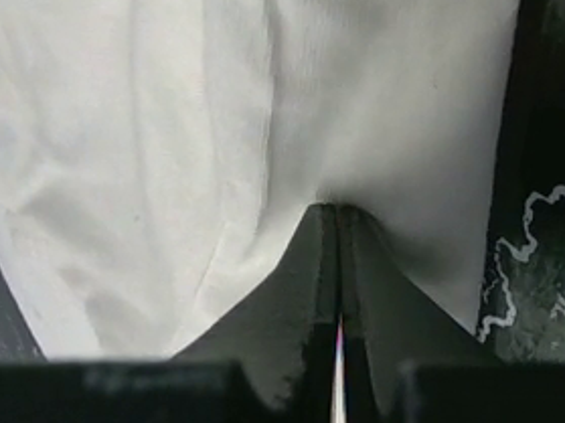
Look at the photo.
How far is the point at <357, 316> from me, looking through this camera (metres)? 0.094 m
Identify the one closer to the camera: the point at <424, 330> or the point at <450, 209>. the point at <424, 330>
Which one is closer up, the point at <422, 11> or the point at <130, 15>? the point at <422, 11>
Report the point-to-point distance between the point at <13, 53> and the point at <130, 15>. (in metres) 0.065 m
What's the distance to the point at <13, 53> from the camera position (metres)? 0.204 m
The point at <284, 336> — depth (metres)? 0.087 m
